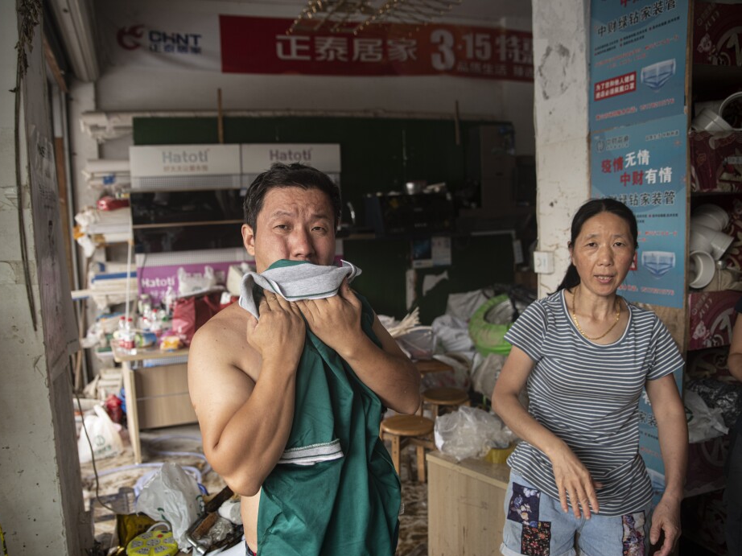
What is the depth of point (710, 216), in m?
2.701
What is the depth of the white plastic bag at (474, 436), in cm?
276.6
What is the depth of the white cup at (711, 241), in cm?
259.4
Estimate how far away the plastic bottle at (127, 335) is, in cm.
457.4
